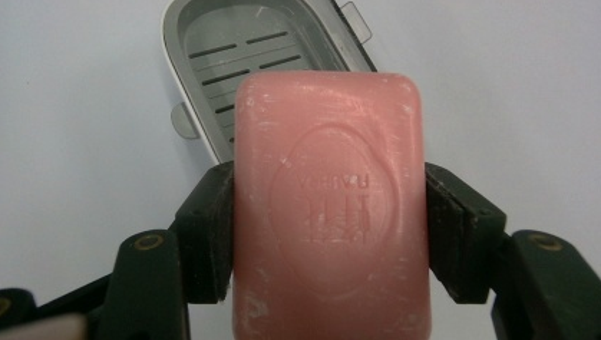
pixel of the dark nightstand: not in the image
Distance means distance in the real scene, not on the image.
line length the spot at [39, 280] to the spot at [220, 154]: 13.1 cm
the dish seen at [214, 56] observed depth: 15.9 cm
